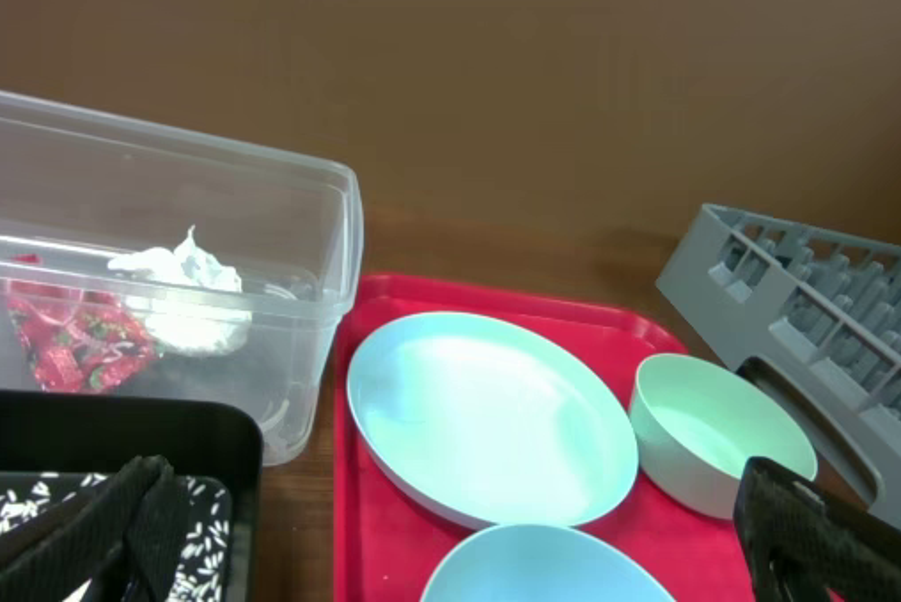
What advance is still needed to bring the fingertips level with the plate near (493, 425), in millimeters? 220
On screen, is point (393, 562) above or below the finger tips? below
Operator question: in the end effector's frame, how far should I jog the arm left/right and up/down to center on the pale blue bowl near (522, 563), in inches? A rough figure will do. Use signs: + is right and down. 1, 6
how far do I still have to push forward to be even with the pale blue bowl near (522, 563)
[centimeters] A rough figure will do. 10
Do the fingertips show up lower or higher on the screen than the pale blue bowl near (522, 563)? higher
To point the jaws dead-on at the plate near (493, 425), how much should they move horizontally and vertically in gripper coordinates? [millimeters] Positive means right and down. 20, 171
